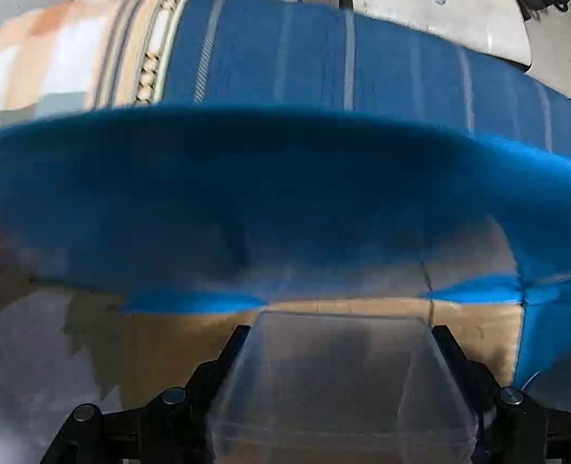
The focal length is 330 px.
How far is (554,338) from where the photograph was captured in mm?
135

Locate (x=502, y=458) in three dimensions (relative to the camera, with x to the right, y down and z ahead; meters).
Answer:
(0.045, 0.050, 0.047)

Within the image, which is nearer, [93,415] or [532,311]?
[93,415]

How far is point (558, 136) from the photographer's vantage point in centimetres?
15.6

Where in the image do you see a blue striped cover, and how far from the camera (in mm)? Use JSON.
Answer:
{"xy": [349, 51], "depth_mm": 140}

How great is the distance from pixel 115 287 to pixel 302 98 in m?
0.113

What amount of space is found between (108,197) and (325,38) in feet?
0.413

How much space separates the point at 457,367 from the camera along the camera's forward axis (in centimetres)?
8.4

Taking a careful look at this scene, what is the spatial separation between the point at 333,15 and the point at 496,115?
0.106 metres

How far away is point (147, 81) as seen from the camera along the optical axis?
132mm

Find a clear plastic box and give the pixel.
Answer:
(332,405)

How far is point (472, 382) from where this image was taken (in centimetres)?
7.4

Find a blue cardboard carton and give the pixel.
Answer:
(284,196)

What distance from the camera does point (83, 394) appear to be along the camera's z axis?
0.116 m

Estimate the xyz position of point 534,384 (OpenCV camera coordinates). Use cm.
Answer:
(13.8, 8.8, 13.2)

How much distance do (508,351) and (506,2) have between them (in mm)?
747

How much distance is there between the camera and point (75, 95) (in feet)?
0.421

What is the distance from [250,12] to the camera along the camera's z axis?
0.443 feet

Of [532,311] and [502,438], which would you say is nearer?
[502,438]

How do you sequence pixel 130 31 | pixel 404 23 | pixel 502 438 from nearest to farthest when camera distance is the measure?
pixel 502 438
pixel 130 31
pixel 404 23
